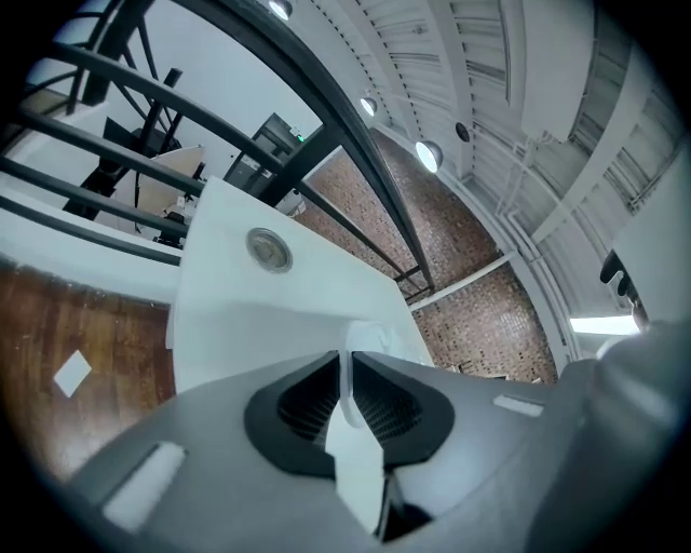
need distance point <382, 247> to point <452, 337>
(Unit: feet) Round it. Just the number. 7
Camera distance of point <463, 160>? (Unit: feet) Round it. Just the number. 8
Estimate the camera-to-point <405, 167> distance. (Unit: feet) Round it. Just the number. 12
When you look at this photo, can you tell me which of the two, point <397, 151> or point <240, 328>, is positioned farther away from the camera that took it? point <397, 151>
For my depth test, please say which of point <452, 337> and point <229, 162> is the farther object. point <229, 162>
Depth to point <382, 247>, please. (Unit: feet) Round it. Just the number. 12
